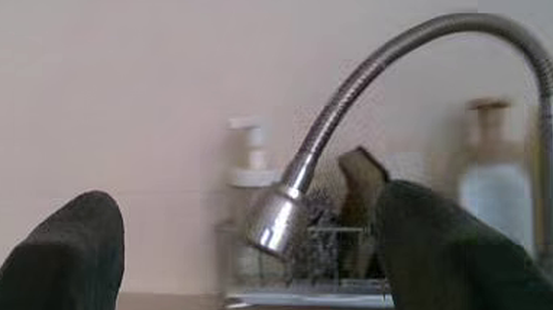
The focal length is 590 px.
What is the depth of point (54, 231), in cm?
8.0
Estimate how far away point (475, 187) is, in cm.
48.5
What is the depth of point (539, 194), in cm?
44.1
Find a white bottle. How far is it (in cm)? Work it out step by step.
Pixel: (494, 189)
Opposite edges: (461, 176), (527, 176)
Apparent size = 527 - 461 = 66 px
Physical size: about 5.1 cm
Distance from the camera = focal length * physical size / apparent size = 590 * 5.1 / 66 = 45.6 cm
